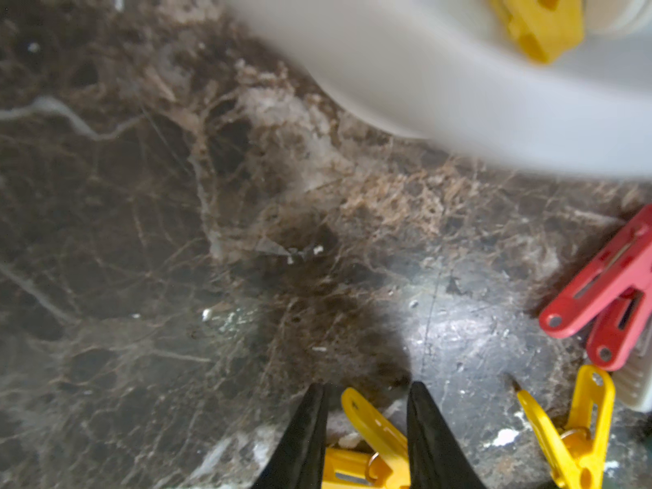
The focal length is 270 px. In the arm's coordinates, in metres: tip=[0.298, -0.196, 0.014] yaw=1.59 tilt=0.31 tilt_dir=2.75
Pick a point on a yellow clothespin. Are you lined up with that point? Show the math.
Yellow clothespin: at (574, 447)
Where the gripper would land: (366, 399)
Error right in the image: about 0.081 m
Error up in the image: about -0.024 m
Image right, in the arm's axes = (cos(yaw), sin(yaw)) = (cos(1.59), sin(1.59)) = (-0.019, 1.000)
Image up, in the arm's axes = (-sin(yaw), cos(yaw)) = (-1.000, -0.019)
Move = error right * image right + error up * image up = 0.081 * (-0.019, 1.000) + (-0.024) * (-1.000, -0.019) = (0.022, 0.081) m
New position = tip + move = (0.298, -0.196) + (0.022, 0.081) = (0.320, -0.115) m
Distance to move = sqrt(0.022^2 + 0.081^2) = 0.084 m
Lined up (within 0.02 m)? 0.084 >= 0.02, so no
